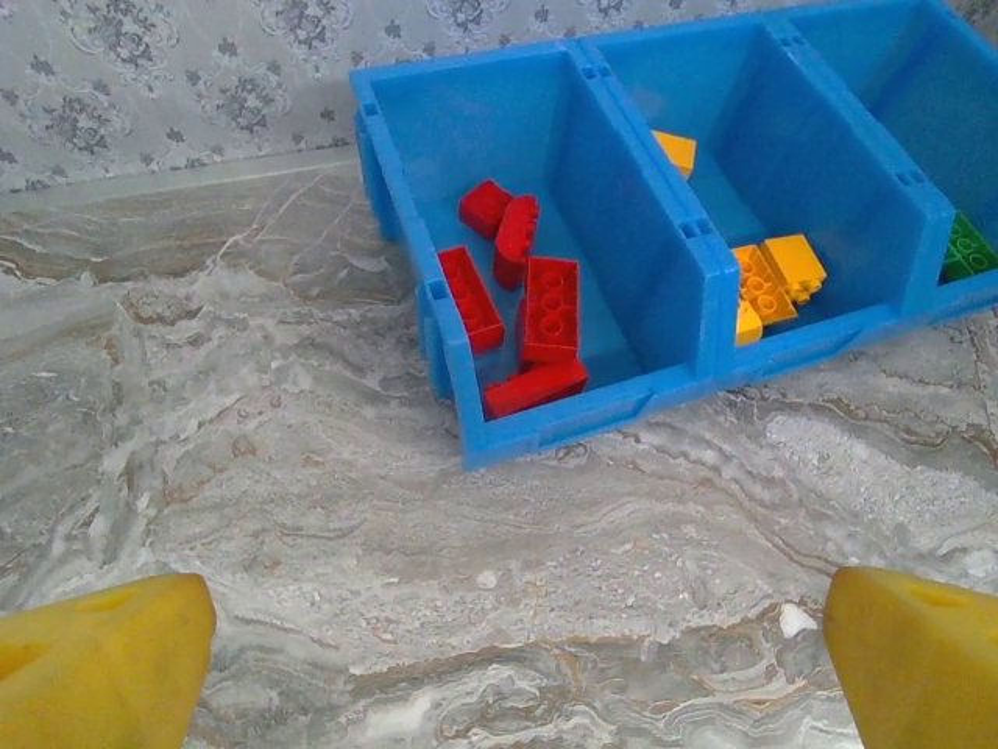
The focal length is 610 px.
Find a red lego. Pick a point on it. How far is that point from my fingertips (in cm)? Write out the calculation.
Where the fingertips would meet: at (515, 605), depth ≈ 9.3 cm
Red lego: at (484, 323), depth ≈ 38.3 cm
Ahead = object depth - fingertip depth = 38.3 - 9.3 = 29.0 cm
Right of the fingertips ≈ -1.5 cm
Down from the fingertips ≈ -6.7 cm
Distance = √(ahead² + right² + down²) = √(29.0² + (-1.5)² + (-6.7)²) = 29.8 cm
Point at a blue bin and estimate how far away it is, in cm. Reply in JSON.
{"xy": [839, 120], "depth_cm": 39.4}
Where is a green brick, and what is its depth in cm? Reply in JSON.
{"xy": [972, 256], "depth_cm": 46.3}
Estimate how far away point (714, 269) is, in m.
0.322
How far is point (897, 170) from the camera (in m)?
0.373
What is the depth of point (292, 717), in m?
0.308
